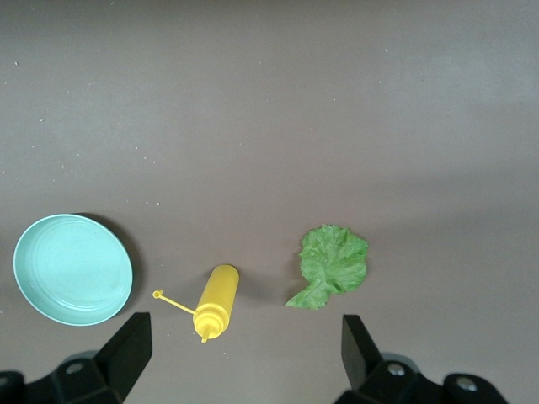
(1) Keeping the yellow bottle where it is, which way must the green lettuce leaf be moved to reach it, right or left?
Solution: Left.
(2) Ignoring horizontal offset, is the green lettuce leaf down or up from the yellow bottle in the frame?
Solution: Up.
